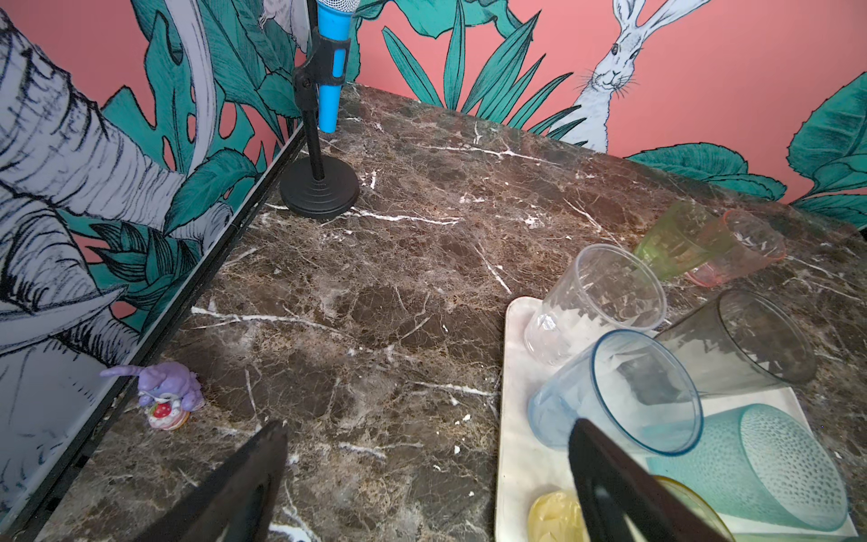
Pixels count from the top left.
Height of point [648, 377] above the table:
12 centimetres
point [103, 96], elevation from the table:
17 centimetres
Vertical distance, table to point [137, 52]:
18 centimetres
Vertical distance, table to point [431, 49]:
9 centimetres
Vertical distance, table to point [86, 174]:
13 centimetres
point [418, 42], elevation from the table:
9 centimetres
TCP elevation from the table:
24 centimetres
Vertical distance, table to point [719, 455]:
10 centimetres
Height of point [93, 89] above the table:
18 centimetres
